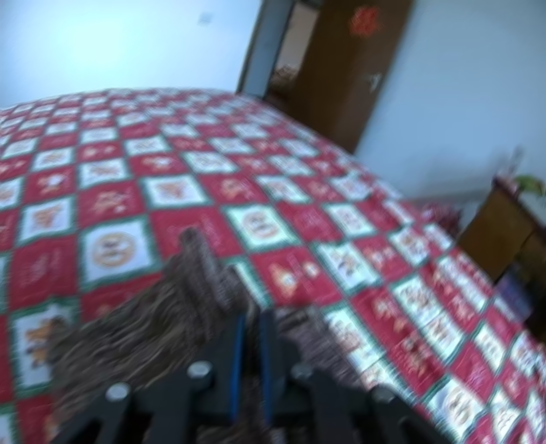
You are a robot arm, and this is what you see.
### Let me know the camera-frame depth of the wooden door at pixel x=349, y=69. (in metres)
Depth: 2.09m.

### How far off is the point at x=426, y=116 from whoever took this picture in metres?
1.73m, roughly.

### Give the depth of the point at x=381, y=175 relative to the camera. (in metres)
It's about 2.13m away.

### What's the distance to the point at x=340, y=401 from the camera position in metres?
I'd say 0.06m.

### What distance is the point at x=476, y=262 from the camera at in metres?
1.04m, roughly.

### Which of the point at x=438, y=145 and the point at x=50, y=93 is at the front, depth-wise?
That's the point at x=50, y=93.

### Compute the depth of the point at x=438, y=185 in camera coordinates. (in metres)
About 1.76m from the camera.

